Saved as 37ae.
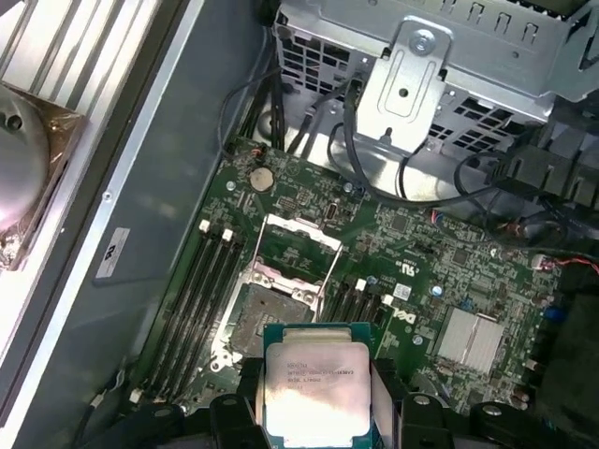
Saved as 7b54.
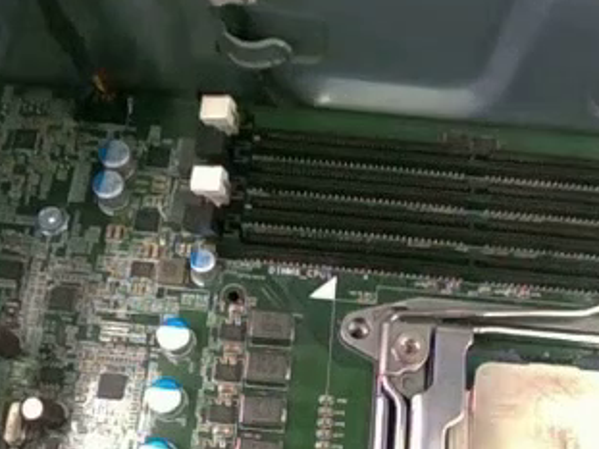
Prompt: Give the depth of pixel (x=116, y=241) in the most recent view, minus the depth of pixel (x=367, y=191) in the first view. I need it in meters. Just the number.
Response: -0.095

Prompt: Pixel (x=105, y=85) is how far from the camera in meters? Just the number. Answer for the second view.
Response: 0.202

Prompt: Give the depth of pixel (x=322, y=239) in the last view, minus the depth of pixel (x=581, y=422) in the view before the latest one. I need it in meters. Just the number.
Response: -0.043

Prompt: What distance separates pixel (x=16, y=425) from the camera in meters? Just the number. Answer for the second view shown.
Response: 0.177

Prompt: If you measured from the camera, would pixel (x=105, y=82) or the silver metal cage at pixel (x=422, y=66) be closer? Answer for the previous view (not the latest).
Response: silver metal cage at pixel (x=422, y=66)

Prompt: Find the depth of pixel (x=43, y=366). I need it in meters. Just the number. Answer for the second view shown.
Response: 0.186

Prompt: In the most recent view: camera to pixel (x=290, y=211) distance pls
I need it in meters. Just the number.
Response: 0.201

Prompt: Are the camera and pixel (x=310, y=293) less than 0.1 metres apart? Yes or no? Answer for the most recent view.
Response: no

